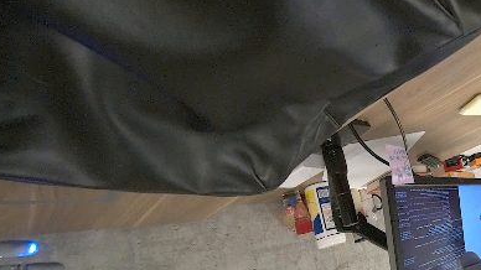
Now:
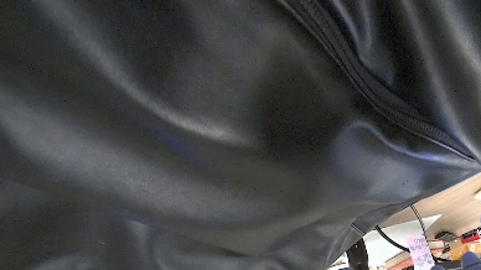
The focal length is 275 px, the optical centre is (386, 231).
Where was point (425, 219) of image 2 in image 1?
[409, 136]
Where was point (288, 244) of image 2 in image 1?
[257, 125]
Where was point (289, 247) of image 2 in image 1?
[259, 129]
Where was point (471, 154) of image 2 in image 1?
[449, 4]
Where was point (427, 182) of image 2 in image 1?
[402, 52]
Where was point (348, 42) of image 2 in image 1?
out of view
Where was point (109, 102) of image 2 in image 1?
out of view
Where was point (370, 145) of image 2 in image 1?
out of view
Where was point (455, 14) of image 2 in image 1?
out of view
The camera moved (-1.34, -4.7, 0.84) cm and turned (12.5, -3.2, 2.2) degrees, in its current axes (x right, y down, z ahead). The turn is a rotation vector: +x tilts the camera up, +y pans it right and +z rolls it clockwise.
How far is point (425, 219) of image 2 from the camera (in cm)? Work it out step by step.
In image 1: (409, 136)
Lens distortion: small, but non-square pixels can throw off triangulation
Estimated depth ≈ 82.0 cm
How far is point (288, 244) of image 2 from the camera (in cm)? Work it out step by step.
In image 1: (257, 125)
Lens distortion: small, but non-square pixels can throw off triangulation
Estimated depth ≈ 31.7 cm
